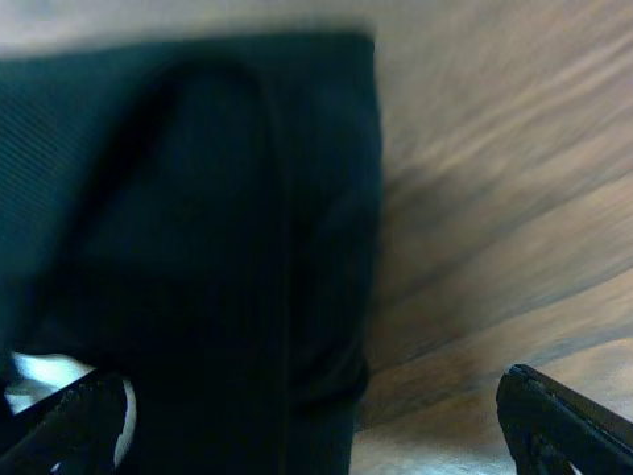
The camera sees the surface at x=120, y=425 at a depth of 9.5 centimetres.
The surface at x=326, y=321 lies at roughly 13.1 centimetres from the camera.
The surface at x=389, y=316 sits 13.6 centimetres from the camera.
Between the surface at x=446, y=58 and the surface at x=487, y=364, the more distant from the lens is the surface at x=446, y=58.
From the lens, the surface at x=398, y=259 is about 13.9 centimetres away.
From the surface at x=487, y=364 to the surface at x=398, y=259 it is 4.1 centimetres.
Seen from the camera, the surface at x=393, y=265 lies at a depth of 13.9 centimetres.
